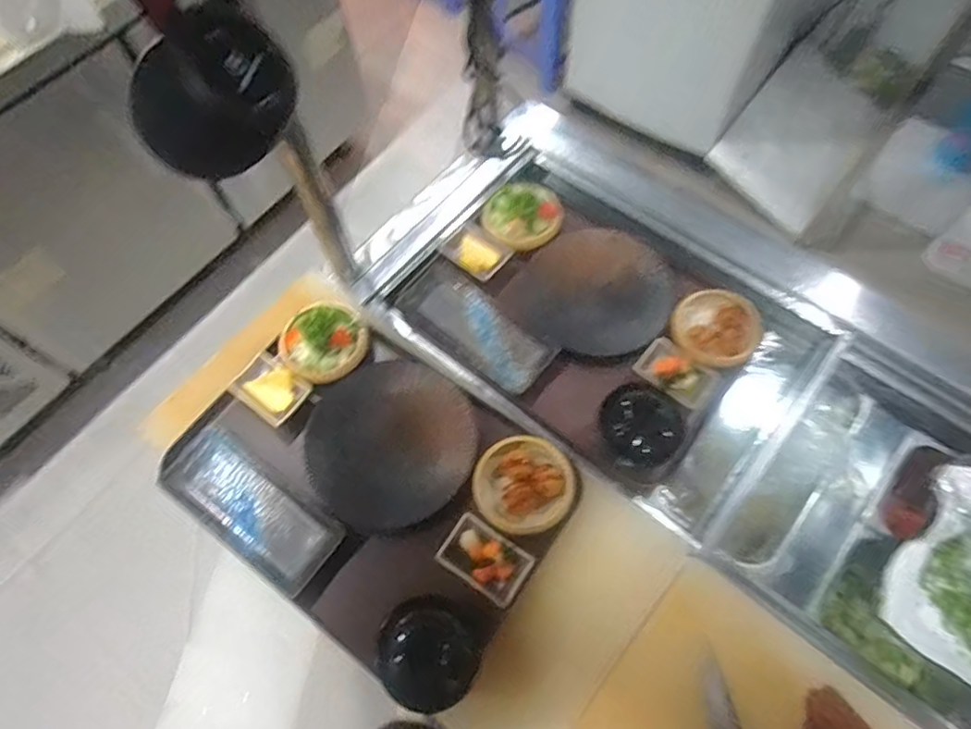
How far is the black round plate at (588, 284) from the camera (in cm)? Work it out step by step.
Endpoints: (498, 294), (676, 294)
Actual size ~ 24.0 cm
Size in pixels = 676 - 498 = 178 px
Focal length ~ 590 px
Distance from the camera = focal length * actual size / size in pixels = 590 * 24.0 / 178 = 79.6 cm
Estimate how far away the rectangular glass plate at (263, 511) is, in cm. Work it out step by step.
Endpoints: (183, 451), (322, 566)
Actual size ~ 20.3 cm
Size in pixels = sqrt((322 - 183)**2 + (566 - 451)**2) = 180 px
Distance from the camera = focal length * actual size / size in pixels = 590 * 20.3 / 180 = 66.5 cm
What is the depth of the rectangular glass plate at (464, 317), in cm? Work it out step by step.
Endpoints: (414, 279), (536, 380)
Actual size ~ 21.1 cm
Size in pixels = sqrt((536 - 414)**2 + (380 - 279)**2) = 158 px
Distance from the camera = focal length * actual size / size in pixels = 590 * 21.1 / 158 = 78.8 cm
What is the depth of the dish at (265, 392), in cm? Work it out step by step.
Endpoints: (244, 368), (296, 411)
Actual size ~ 8.1 cm
Size in pixels = sqrt((296 - 244)**2 + (411 - 368)**2) = 67 px
Distance from the camera = focal length * actual size / size in pixels = 590 * 8.1 / 67 = 71.3 cm
